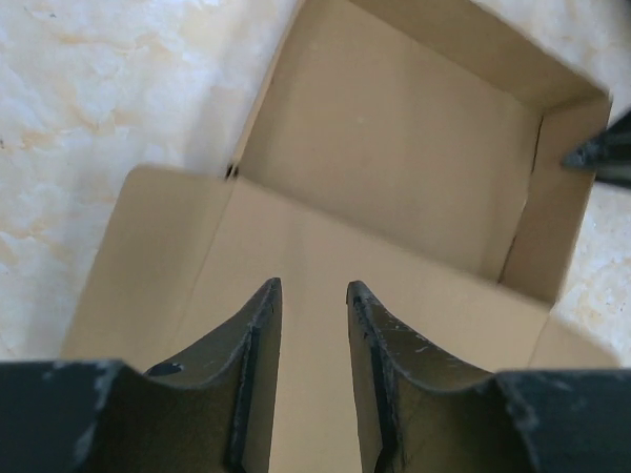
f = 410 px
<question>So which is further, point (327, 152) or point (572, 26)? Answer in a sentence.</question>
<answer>I'd go with point (572, 26).</answer>
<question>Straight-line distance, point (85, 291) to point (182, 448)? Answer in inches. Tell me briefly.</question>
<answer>Looks like 9 inches.</answer>
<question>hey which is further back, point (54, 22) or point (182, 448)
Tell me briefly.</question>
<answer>Point (54, 22), by depth.</answer>
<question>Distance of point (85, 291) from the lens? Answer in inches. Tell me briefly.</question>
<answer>Somewhere near 10 inches.</answer>
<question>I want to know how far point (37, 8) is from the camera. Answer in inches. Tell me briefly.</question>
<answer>Roughly 11 inches.</answer>
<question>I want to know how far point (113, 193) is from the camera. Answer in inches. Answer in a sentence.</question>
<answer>I'd say 11 inches.</answer>
